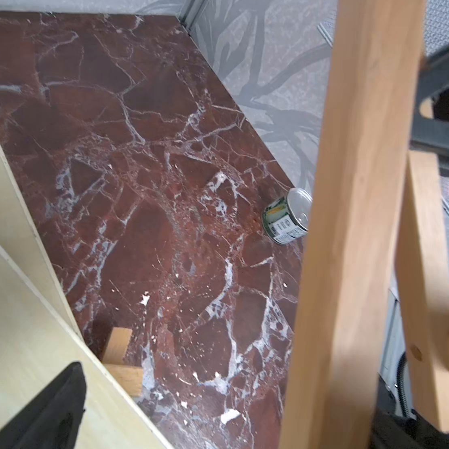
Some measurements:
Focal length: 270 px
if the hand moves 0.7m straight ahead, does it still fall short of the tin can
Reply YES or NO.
NO.
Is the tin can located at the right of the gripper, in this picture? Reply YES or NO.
YES.
